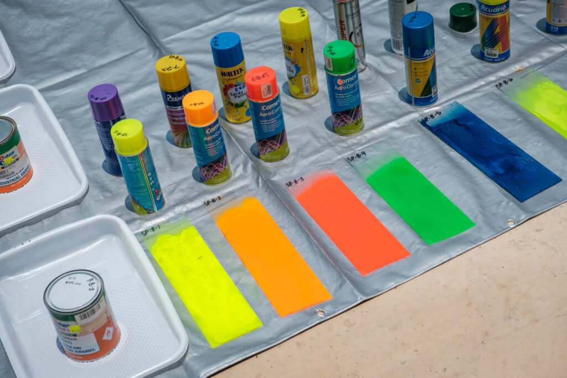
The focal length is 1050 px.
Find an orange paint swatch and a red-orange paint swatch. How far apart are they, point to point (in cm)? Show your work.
Orange paint swatch: at (269, 257), depth: about 188.2 cm
Red-orange paint swatch: at (348, 222), depth: about 191.8 cm
Gap in the image plane: about 15.6 cm
Depth gap = 191.8 - 188.2 = 3.6 cm
Distance = sqrt(gap in the image plane^2 + depth gap^2) = sqrt(15.6^2 + 3.6^2) = 16.0 cm
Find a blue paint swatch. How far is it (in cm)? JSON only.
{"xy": [491, 151], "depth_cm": 199.8}
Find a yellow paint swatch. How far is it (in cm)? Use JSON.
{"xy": [205, 286], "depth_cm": 185.1}
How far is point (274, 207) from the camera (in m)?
1.962
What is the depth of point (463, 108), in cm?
209.3
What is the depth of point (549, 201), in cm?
189.9
